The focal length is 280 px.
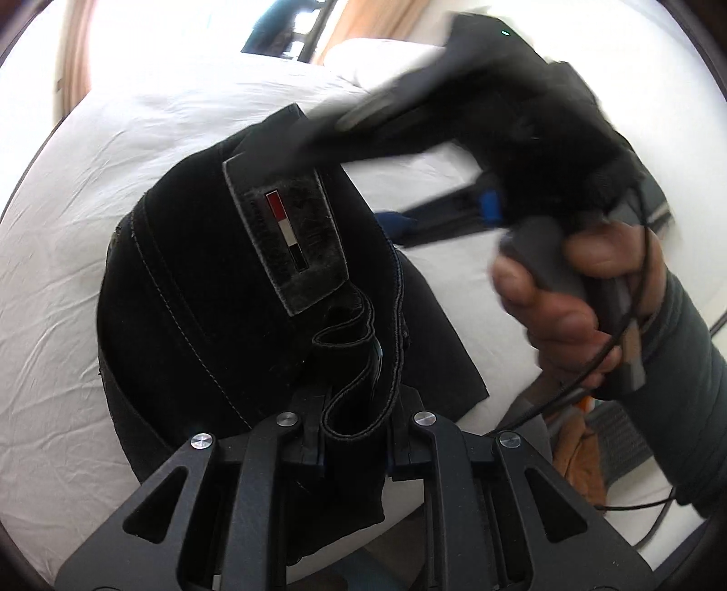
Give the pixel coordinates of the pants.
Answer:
(218, 291)

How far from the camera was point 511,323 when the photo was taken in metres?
0.362

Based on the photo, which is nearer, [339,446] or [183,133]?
[339,446]

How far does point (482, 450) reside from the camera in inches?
2.68

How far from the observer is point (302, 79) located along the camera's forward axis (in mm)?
744

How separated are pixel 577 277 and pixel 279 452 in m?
0.119

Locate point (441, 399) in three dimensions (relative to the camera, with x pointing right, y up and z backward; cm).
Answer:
(7.5, -9.2, -23.0)

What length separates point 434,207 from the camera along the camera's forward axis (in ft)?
0.440

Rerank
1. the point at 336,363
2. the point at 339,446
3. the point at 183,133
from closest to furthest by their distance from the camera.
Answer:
the point at 339,446, the point at 336,363, the point at 183,133

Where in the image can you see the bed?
(68, 254)

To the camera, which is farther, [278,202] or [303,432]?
[278,202]

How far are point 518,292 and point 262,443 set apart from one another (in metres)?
0.106

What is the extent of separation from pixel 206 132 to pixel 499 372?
518 millimetres

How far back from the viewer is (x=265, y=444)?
0.068 metres

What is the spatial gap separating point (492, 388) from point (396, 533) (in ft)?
0.607

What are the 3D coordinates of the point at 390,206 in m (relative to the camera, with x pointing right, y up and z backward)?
(0.050, 0.130, -0.399)

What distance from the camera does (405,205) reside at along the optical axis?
421 mm

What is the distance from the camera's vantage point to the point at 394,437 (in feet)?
0.255

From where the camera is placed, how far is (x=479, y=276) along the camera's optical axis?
15.51 inches
